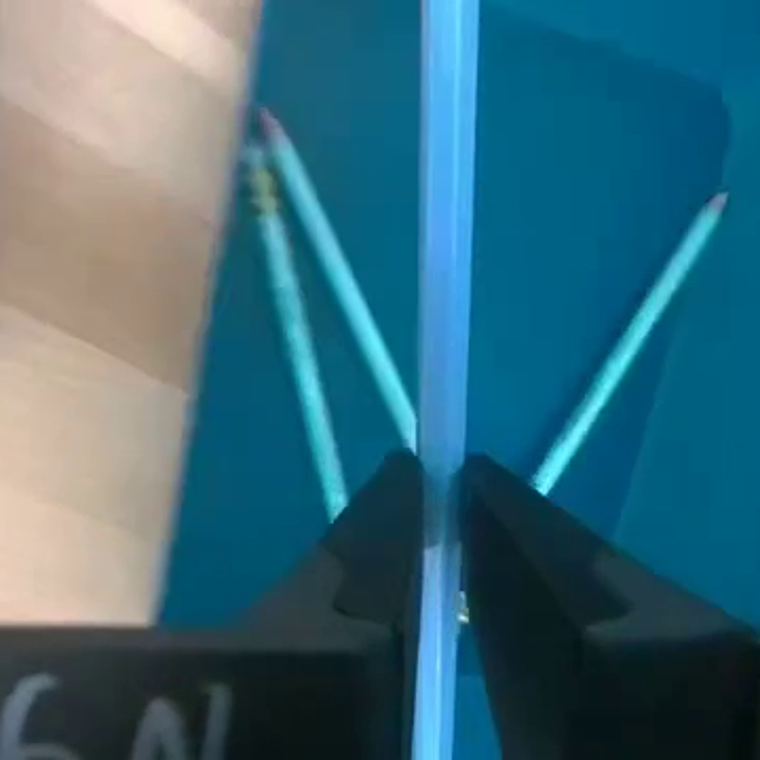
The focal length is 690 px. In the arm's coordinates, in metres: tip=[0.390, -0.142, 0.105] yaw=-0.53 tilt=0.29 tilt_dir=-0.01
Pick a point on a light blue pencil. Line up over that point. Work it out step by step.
Light blue pencil: pixel (691, 245)
Going straight down, the gripper lands at: (320, 358)
Error right in the picture: about 0.134 m
Error up in the picture: about 0.034 m
Picture right, in the arm's axes = (cos(yaw), sin(yaw)) = (cos(-0.53), sin(-0.53)) = (0.863, -0.506)
Picture up, in the arm's axes = (-sin(yaw), cos(yaw)) = (0.506, 0.863)
Move = error right * picture right + error up * picture up = 0.134 * (0.863, -0.506) + 0.034 * (0.506, 0.863) = (0.133, -0.038) m
New position = tip + move = (0.390, -0.142) + (0.133, -0.038) = (0.523, -0.180) m
Length of the move = sqrt(0.133^2 + (-0.038)^2) = 0.138 m
Lined up to begin with (within 0.02 m)? 0.138 >= 0.02, so no
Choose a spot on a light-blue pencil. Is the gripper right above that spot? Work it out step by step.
Light-blue pencil: pixel (288, 298)
Going straight down, the gripper lands at: (320, 358)
Error right in the picture: about -0.010 m
Error up in the picture: about 0.019 m
Picture right, in the arm's axes = (cos(yaw), sin(yaw)) = (cos(-0.53), sin(-0.53)) = (0.863, -0.506)
Picture up, in the arm's axes = (-sin(yaw), cos(yaw)) = (0.506, 0.863)
Move = error right * picture right + error up * picture up = -0.010 * (0.863, -0.506) + 0.019 * (0.506, 0.863) = (0.001, 0.021) m
New position = tip + move = (0.390, -0.142) + (0.001, 0.021) = (0.391, -0.121) m
Length of the move = sqrt(0.001^2 + 0.021^2) = 0.021 m
Lined up (within 0.02 m)? 0.021 >= 0.02, so no
